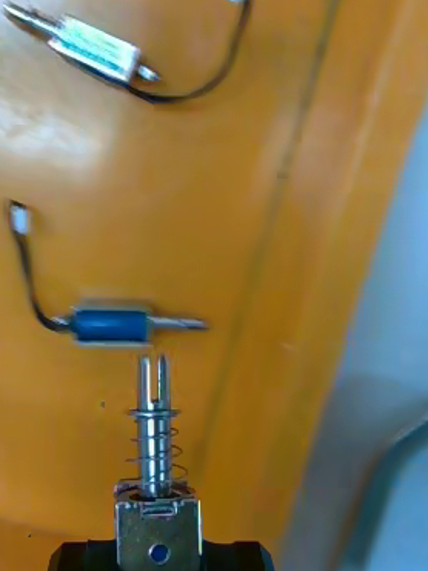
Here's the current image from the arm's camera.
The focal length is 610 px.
The depth gap between point x=345, y=96 and the farther point x=196, y=183 is 4.5 centimetres.
The depth gap between point x=270, y=425 and the farther point x=308, y=3 is 4.2 centimetres.
The depth gap between point x=356, y=283 and the farther point x=422, y=457 is 8.2 centimetres.
The estimated distance from point x=308, y=3 to point x=277, y=271 is 10.4 centimetres.
The distance from the camera to point x=277, y=271 is 22.0 centimetres.
Straight-line distance, point x=356, y=283 to point x=270, y=425: 5.1 centimetres.
The Euclidean distance from point x=422, y=457 to point x=345, y=96 measures 15.9 centimetres.
